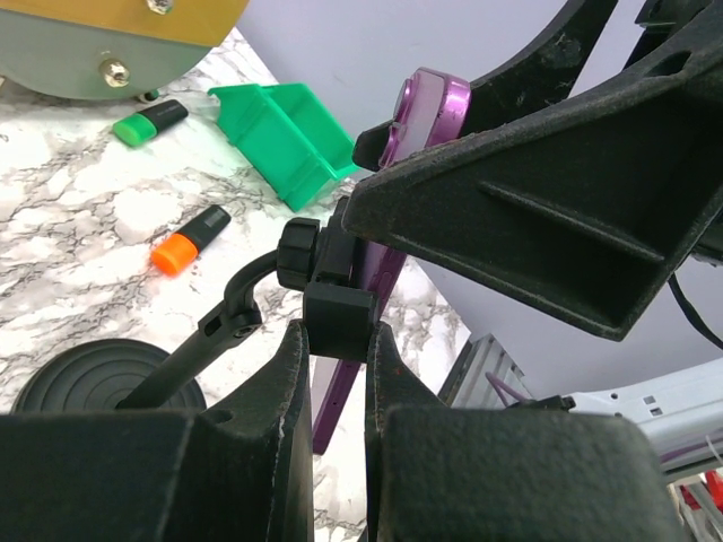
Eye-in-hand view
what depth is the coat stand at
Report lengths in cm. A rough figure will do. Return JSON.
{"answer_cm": null}

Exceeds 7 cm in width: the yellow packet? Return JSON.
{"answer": null}

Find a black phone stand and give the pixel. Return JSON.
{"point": [243, 311]}

